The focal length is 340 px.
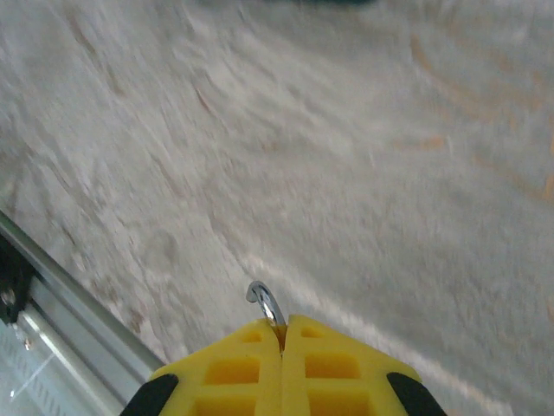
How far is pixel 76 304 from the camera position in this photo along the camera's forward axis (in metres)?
0.29

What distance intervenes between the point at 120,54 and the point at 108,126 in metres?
0.06

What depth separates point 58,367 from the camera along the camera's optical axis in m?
0.30

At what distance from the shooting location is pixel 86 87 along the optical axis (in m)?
0.29

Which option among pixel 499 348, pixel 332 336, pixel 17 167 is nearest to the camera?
pixel 332 336

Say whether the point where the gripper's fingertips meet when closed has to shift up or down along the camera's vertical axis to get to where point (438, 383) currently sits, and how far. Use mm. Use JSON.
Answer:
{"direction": "down", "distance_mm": 43}

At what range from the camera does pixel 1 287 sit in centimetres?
32.9

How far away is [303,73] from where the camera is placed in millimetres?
185

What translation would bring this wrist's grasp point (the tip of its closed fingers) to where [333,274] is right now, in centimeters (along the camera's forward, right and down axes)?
(8.2, 2.7, -0.1)

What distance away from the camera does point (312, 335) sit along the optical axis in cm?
8.1

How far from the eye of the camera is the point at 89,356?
0.28 metres

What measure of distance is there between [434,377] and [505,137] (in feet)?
0.36

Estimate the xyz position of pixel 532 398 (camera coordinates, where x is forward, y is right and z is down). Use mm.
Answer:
(133, 100, 75)

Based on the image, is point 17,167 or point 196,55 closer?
point 196,55

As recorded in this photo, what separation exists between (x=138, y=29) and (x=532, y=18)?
0.24 meters

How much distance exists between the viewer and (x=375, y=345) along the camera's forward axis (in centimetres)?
16.4

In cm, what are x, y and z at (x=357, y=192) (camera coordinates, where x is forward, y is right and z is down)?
(17.0, 3.9, -0.7)

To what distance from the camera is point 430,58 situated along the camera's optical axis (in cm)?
15.3

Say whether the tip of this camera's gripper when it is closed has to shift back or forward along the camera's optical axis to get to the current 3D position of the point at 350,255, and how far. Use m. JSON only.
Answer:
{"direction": "forward", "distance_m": 0.077}

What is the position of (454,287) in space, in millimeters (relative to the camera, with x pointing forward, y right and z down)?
(149, 78, 35)

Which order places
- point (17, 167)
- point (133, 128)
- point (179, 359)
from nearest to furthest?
point (179, 359), point (133, 128), point (17, 167)

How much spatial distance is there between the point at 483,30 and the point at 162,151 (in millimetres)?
199

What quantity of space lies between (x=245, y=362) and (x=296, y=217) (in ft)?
0.39

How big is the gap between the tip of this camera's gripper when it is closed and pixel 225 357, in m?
0.03

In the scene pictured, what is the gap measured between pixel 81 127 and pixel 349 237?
25.2 cm

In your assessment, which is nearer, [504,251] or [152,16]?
[504,251]

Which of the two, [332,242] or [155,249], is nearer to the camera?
[332,242]
